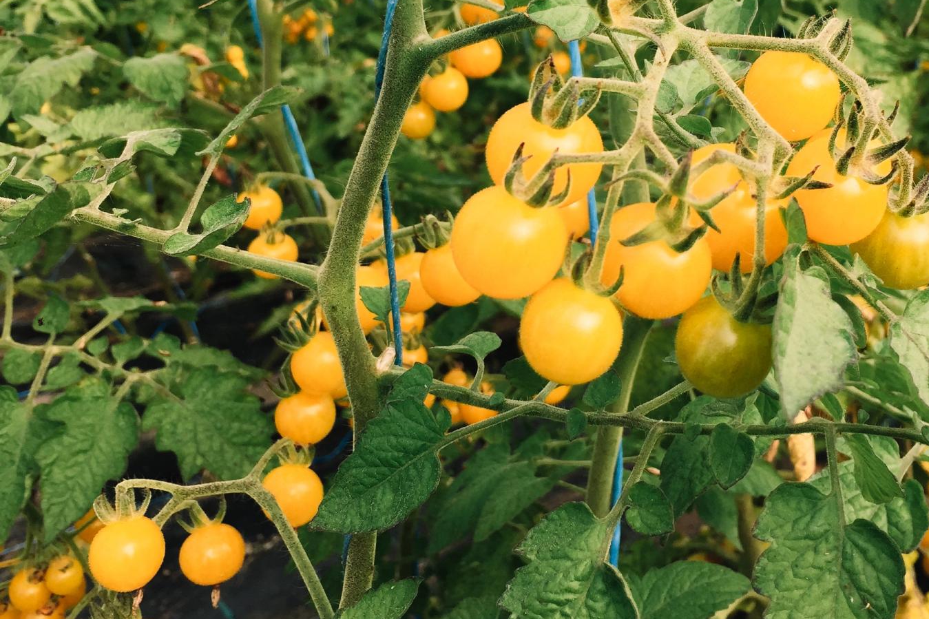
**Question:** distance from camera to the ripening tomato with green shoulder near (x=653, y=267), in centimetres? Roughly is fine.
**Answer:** 29 centimetres

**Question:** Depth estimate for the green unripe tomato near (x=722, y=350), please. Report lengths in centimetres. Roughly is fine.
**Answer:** 30 centimetres

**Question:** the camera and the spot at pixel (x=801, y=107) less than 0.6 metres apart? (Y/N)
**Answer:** Y

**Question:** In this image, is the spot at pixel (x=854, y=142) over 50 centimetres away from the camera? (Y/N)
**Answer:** N

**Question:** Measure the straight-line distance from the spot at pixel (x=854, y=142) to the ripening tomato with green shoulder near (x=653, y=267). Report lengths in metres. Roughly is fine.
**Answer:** 0.06 metres

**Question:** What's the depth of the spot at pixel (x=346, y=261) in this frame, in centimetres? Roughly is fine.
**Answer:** 38 centimetres

